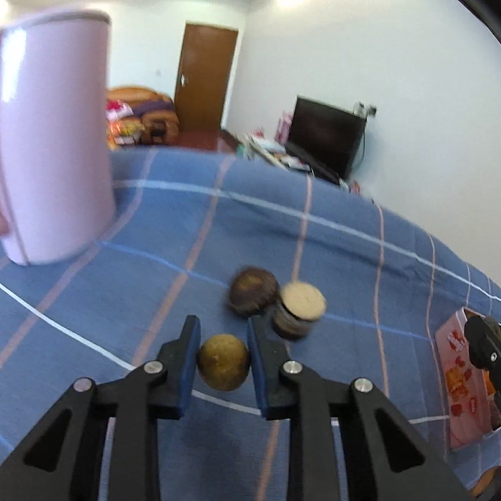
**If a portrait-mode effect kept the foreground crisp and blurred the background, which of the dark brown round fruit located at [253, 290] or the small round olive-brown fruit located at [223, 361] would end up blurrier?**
The dark brown round fruit.

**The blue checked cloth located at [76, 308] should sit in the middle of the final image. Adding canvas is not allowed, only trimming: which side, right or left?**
Right.

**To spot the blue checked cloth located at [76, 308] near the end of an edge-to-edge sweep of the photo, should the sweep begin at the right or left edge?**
Right.

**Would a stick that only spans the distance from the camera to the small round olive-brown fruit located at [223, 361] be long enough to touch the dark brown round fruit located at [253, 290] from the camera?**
No.

